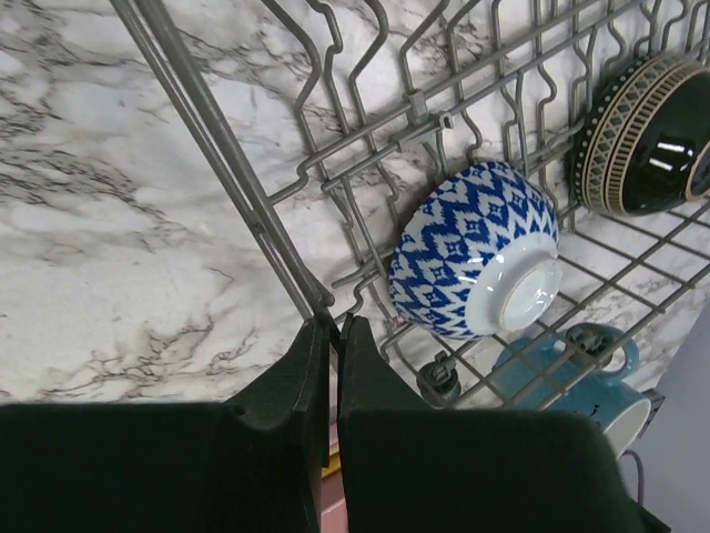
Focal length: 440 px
Operator: Which horizontal direction does the blue patterned bowl at (477, 272) take toward the mug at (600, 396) in this image, right or left?
A: left
B: right
Robot: B
Operator: In the image, does the mug appear up or down from the blue patterned bowl at (477, 272)?
A: up
B: down
Robot: B
Operator: Suppose the fingers open to 8.1cm. Is the blue patterned bowl at (477, 272) narrow enough to slip between them?
A: No
B: Yes
Robot: A
